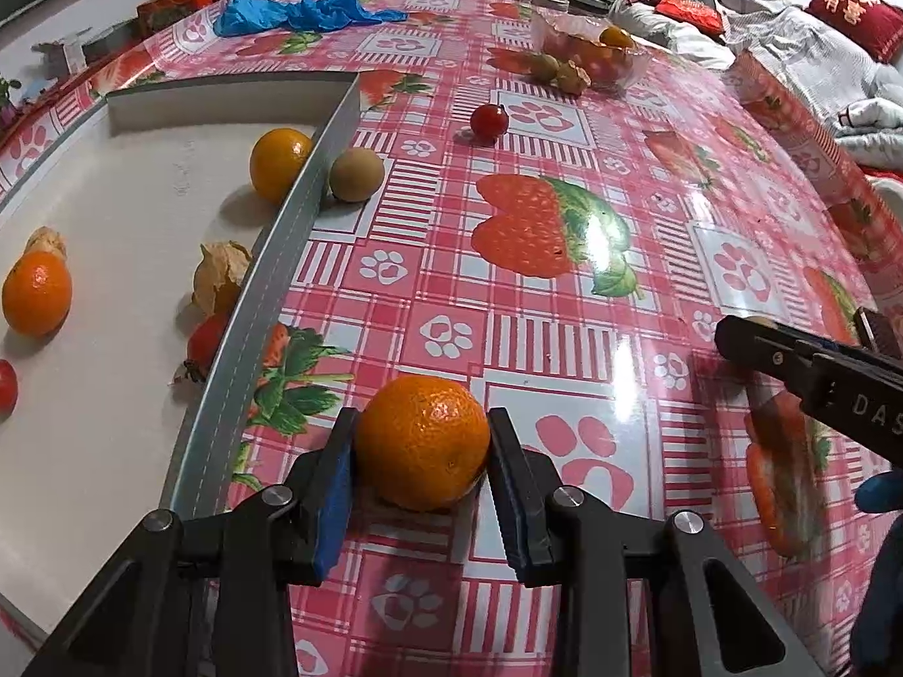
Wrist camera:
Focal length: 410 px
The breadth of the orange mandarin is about 3.5 centimetres.
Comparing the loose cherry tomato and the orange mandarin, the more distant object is the loose cherry tomato.
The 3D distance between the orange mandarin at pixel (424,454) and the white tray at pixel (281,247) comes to 8.9 centimetres.
